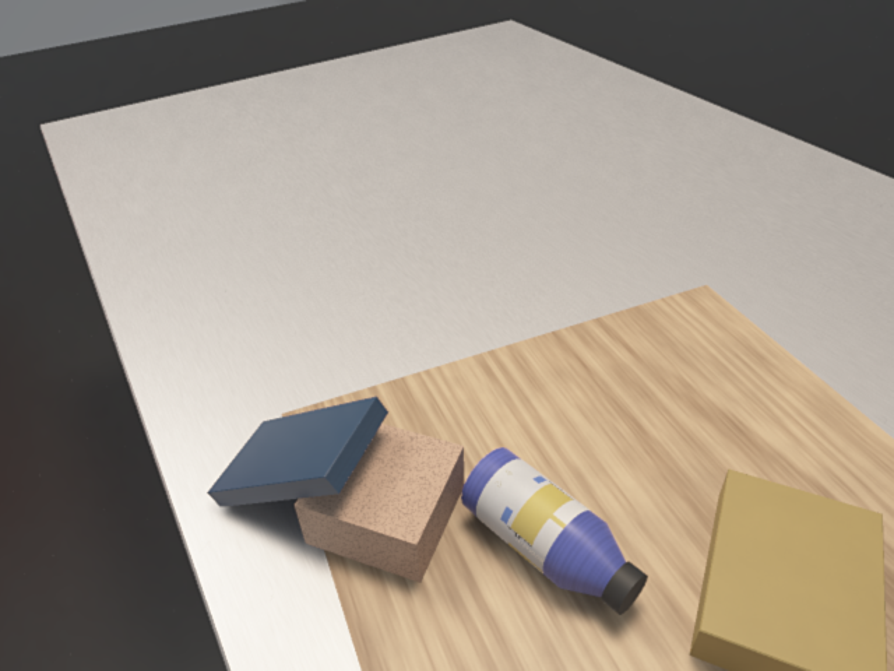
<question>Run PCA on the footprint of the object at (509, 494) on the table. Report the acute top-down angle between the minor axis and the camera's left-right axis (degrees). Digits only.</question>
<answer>41</answer>
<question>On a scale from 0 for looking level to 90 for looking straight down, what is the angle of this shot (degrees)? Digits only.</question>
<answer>40</answer>
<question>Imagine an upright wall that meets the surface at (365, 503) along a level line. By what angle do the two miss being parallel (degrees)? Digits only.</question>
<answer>90</answer>
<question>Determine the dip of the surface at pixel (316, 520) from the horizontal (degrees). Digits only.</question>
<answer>90</answer>
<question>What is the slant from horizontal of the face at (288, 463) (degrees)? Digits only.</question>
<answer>31</answer>
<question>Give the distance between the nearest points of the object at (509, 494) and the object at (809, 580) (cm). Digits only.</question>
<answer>3</answer>
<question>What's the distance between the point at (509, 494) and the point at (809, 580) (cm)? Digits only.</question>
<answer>19</answer>
